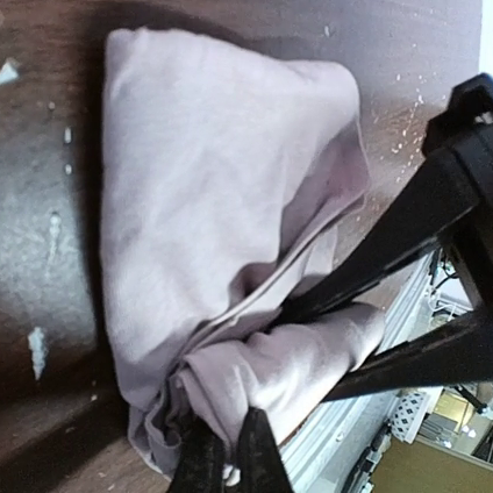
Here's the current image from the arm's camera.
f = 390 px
What's the approach distance from the fingertips to the pink fabric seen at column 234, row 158? Report lengths in cm.
around 1.7 cm
